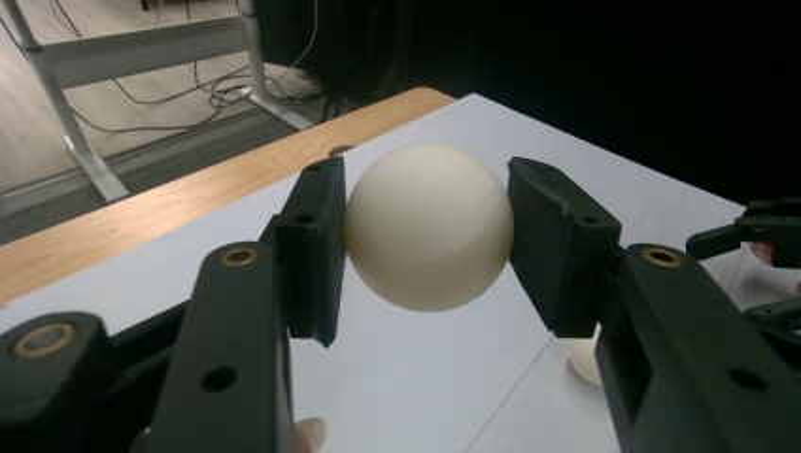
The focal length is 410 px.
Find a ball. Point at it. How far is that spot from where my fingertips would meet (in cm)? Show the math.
Where the fingertips would meet: pixel (418, 209), depth ≈ 10.8 cm
Ball: pixel (429, 225), depth ≈ 9.7 cm
Forward = object depth − fingertip depth = 9.7 − 10.8 = -1.1 cm
Right of the fingertips ≈ 0.2 cm
Down from the fingertips ≈ 0.4 cm
Straight-line distance = √(forward² + right² + down²) = √((-1.1)² + 0.2² + 0.4²) = 1.2 cm
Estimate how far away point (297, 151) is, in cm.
52.8
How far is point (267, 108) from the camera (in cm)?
204.1
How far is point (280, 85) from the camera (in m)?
2.268
